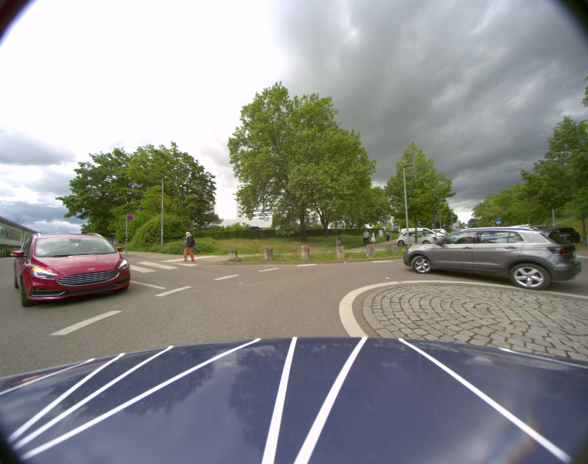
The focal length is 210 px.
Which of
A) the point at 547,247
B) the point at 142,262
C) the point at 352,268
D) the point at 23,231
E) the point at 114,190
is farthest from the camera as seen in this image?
the point at 23,231

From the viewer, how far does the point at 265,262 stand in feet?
34.9

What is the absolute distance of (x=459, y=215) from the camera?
258 ft

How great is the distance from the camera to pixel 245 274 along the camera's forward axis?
864cm

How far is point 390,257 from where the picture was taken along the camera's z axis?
464 inches

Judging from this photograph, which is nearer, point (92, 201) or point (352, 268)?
point (352, 268)

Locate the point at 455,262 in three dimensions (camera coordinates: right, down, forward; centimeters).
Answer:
(500, 88, 645)

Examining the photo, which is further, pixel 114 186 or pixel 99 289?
pixel 114 186

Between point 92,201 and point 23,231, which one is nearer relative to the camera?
point 92,201

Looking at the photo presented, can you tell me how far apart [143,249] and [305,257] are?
16.7 meters

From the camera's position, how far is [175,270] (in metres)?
9.73

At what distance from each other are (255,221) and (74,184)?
40.7m

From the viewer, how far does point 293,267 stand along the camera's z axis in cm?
1027

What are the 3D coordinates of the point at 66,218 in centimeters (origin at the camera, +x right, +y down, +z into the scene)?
(-3159, -226, 2856)

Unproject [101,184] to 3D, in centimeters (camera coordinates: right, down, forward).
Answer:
(-3098, -806, 3313)

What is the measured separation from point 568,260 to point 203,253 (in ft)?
54.9

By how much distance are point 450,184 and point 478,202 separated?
8178cm

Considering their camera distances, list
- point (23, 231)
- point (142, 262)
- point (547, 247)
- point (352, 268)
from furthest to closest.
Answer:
point (23, 231)
point (142, 262)
point (352, 268)
point (547, 247)

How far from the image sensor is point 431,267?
705cm

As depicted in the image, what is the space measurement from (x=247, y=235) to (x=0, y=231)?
55.2 meters

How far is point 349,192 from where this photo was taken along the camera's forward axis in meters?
17.2

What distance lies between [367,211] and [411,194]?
27.5 meters

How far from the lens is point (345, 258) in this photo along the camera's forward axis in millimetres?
11247
